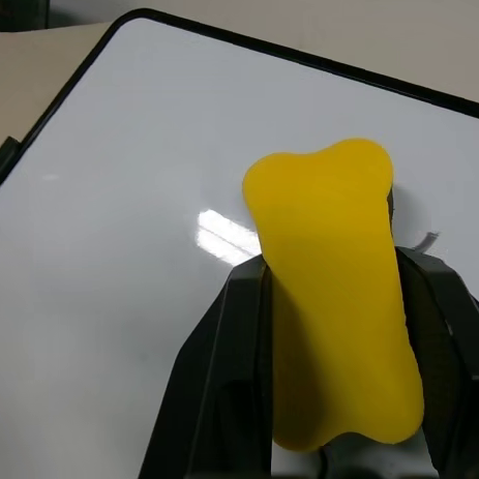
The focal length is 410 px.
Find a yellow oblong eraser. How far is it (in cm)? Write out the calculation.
Position in the image: (346, 369)
Endpoints: (315, 153), (350, 430)
Span in pixels = √((350 − 315)² + (430 − 153)²) = 279 px
True span ≈ 6.2 cm
Depth = focal length × true span / span in pixels = 410 × 6.2 / 279 = 9.1 cm
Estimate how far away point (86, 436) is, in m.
0.109
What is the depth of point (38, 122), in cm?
15.1
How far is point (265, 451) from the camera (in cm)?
7.1
